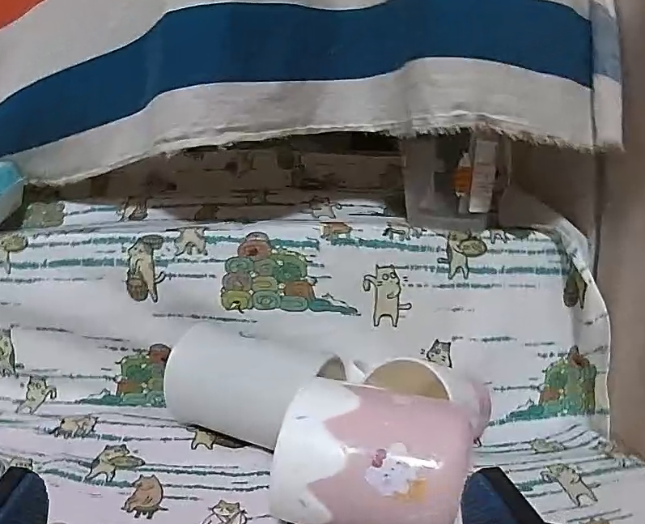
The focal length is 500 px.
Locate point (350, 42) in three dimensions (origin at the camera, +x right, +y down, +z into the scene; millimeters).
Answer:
(28, -189, 400)

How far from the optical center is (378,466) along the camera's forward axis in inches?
8.44

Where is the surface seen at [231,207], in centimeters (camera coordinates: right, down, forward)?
(-8.8, -5.4, 47.7)

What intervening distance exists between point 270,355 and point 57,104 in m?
0.310

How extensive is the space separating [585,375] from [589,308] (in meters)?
0.068

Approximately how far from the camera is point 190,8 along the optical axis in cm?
33.4

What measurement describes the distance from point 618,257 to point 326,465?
0.330 metres

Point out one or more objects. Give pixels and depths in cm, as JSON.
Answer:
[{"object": "white cup", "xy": [241, 384], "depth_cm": 32.2}]

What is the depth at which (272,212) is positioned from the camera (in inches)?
18.42

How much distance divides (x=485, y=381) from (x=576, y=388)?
10.4 centimetres

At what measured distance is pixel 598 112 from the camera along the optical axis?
0.357 metres

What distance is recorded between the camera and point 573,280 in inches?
16.74

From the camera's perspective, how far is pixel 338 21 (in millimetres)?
397

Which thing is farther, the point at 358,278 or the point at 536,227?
the point at 536,227

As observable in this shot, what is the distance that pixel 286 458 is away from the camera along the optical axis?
0.224m

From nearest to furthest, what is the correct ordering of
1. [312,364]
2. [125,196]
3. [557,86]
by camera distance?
[312,364], [557,86], [125,196]

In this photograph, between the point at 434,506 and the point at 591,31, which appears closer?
the point at 434,506

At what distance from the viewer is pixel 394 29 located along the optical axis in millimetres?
370
